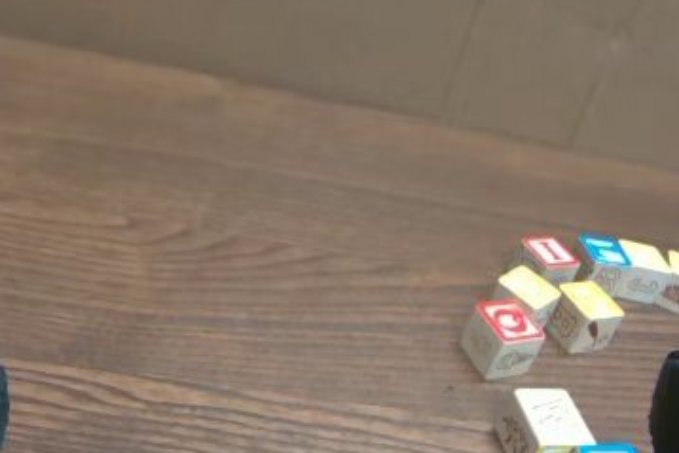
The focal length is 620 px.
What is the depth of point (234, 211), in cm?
42.0
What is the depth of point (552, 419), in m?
0.28
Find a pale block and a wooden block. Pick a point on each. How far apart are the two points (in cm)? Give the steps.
Pale block: pixel (587, 319), depth ~ 35.7 cm
Wooden block: pixel (539, 423), depth ~ 28.0 cm
Difference in the image plane ~ 6.2 cm
Depth difference = 35.7 - 28.0 = 7.7 cm
Total distance = sqrt(difference in the image plane**2 + depth difference**2) = sqrt(6.2**2 + 7.7**2) = 9.9 cm
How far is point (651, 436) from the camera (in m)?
0.09
